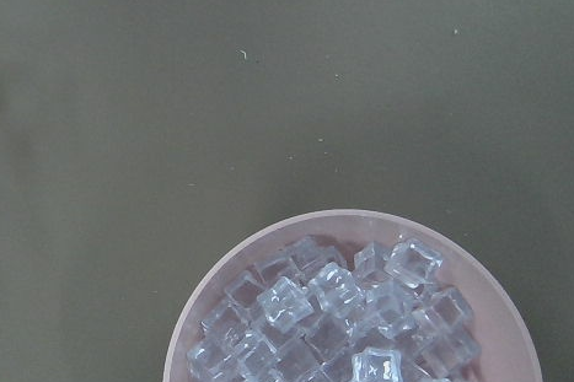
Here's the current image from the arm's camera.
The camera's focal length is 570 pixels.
Q: How wide do my fingers need to spread to hold the ice @ (412, 263) (inches)?
A: 1.0
Q: Give me the range from the camera to the ice @ (412, 263). (in inches)
A: 13.0
